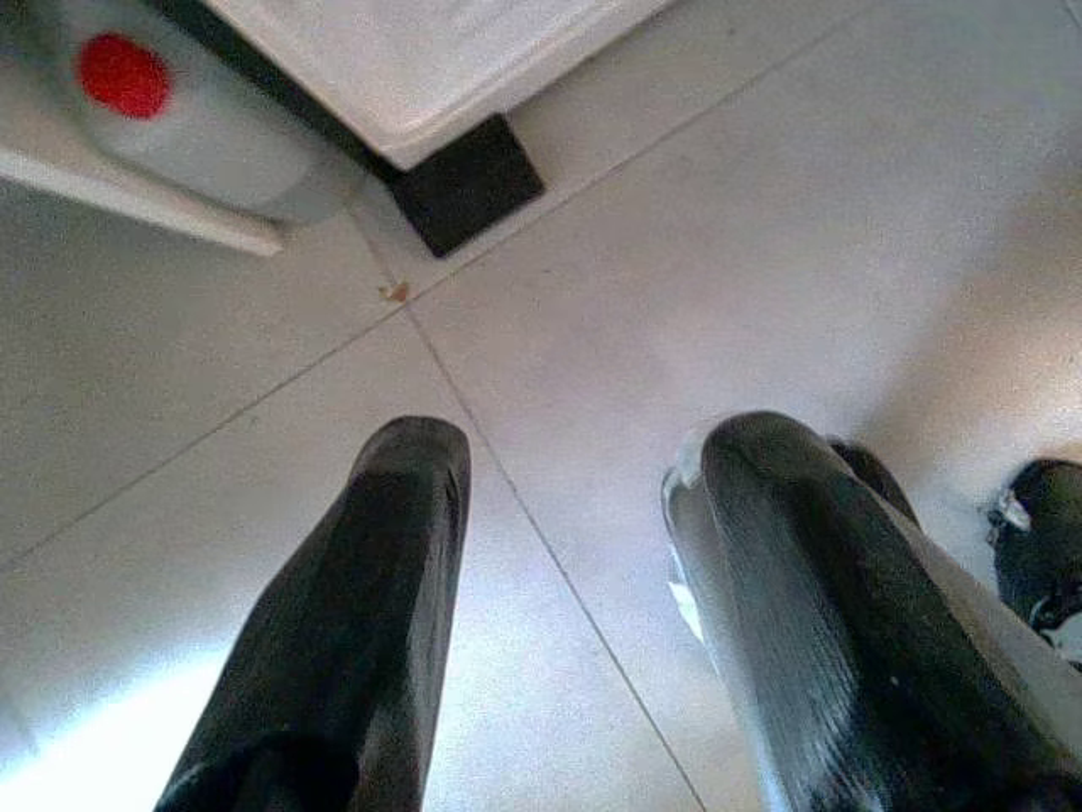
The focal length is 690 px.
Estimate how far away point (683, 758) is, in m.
0.593
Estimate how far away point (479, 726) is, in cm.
61.6
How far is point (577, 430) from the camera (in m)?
0.589
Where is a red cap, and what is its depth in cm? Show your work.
Location: (127, 75)
Edges: (106, 108), (141, 44)
Size in the image = √((141 − 106)² + (108 − 44)²) = 73 px
Actual size ≈ 4.1 cm
Depth = focal length × actual size ÷ size in the image = 690 × 4.1 ÷ 73 = 38.8 cm
